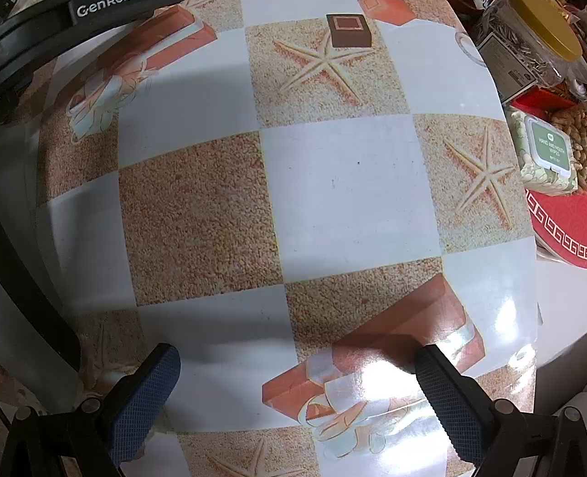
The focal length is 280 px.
> The spot at <316, 415> — depth? No need to be exact.
The spot at <316, 415> has a depth from the camera of 10 cm.
> If I'm looking through this camera, how far away is the spot at <66, 212>? No need to be exact.
The spot at <66, 212> has a depth from the camera of 11 cm.
> does the camera sit more than 7 cm from the spot at <340, 373>
Answer yes or no.
Yes.
> Work out how far the spot at <146, 321> is from the camera's viewpoint. No need to be exact.
The spot at <146, 321> has a depth from the camera of 10 cm.
